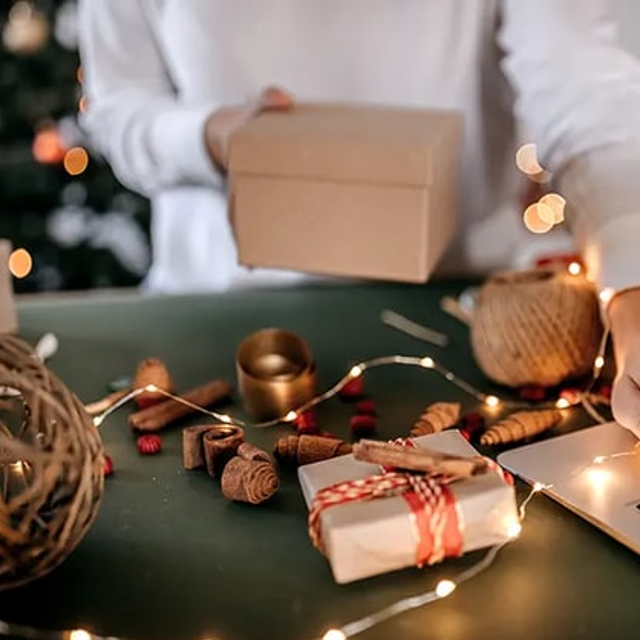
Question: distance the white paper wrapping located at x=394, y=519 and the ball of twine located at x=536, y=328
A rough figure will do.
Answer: roughly 30cm

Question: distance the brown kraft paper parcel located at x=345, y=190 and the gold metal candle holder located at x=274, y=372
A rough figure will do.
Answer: roughly 15cm

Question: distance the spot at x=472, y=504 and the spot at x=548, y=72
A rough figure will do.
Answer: roughly 63cm

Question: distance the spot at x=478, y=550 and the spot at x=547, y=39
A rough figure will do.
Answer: roughly 66cm

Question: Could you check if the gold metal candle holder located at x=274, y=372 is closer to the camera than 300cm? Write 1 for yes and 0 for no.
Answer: 1

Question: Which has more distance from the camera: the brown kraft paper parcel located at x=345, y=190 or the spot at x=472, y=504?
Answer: the brown kraft paper parcel located at x=345, y=190

